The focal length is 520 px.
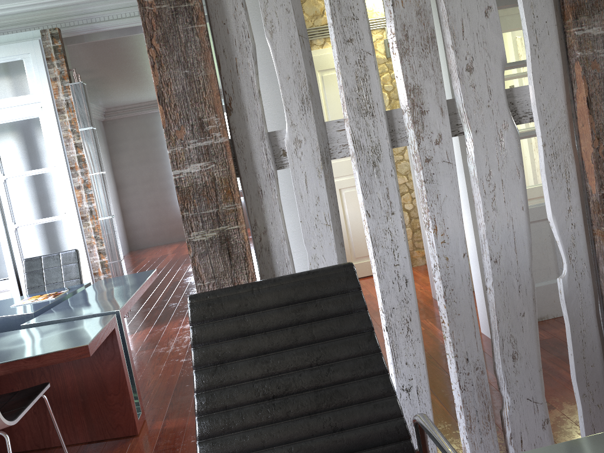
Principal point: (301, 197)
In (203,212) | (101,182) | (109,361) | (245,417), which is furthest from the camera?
(101,182)

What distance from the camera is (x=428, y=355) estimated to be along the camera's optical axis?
123 inches

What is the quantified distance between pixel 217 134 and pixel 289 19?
409mm

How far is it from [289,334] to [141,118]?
10.5 meters

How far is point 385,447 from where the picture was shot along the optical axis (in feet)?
3.99

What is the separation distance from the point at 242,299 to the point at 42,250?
172 inches

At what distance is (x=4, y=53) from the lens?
176 inches

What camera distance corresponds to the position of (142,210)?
36.4 feet

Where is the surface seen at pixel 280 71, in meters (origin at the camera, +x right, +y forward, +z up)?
(-0.06, 1.57, 0.38)

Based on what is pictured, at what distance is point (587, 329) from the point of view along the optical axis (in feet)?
5.63

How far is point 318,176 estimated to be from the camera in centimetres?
160

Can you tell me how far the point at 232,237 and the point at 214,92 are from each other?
43 cm

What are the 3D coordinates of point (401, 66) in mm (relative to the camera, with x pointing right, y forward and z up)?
(307, 1601, 401)

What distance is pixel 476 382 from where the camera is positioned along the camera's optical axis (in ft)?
5.53

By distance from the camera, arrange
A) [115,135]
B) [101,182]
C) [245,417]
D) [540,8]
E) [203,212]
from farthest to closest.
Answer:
1. [115,135]
2. [101,182]
3. [540,8]
4. [203,212]
5. [245,417]

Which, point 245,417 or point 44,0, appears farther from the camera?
point 44,0

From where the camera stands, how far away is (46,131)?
454 cm

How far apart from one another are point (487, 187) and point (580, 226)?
0.34m

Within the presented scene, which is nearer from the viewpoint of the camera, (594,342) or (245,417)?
(245,417)

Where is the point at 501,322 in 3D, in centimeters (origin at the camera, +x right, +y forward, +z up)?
(64, 168, -41)

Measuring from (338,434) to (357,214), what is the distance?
4.00m

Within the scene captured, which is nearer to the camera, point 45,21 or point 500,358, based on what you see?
point 500,358

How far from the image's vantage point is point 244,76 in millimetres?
1554
